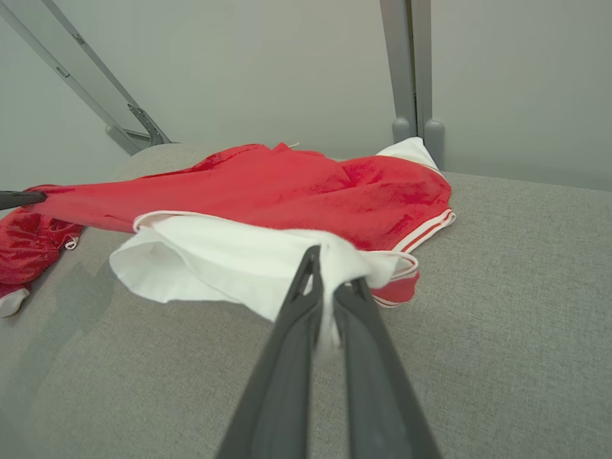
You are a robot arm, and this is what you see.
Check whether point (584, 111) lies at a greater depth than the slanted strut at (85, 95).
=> no
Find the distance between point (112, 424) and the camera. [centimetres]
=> 34.6 cm
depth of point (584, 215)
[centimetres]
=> 30.4 cm
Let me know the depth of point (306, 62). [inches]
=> 25.9 in
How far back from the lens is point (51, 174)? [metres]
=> 1.031 m
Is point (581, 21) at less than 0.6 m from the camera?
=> yes
